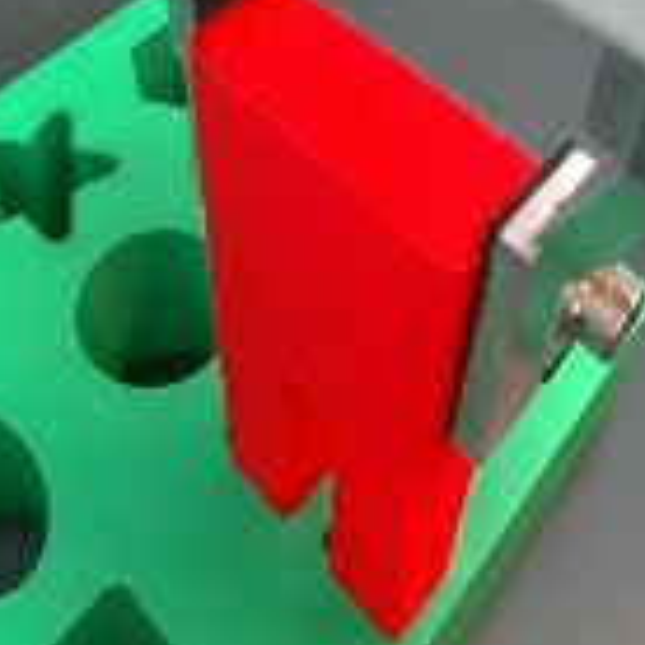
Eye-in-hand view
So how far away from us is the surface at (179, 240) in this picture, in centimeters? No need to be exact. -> 26 centimeters
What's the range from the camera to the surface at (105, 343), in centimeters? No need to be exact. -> 26 centimeters
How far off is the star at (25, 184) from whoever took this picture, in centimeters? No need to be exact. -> 29 centimeters
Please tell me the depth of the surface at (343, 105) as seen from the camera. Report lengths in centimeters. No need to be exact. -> 13 centimeters
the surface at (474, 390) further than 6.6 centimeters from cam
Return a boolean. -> True
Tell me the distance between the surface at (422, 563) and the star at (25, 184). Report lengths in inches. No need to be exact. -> 8 inches
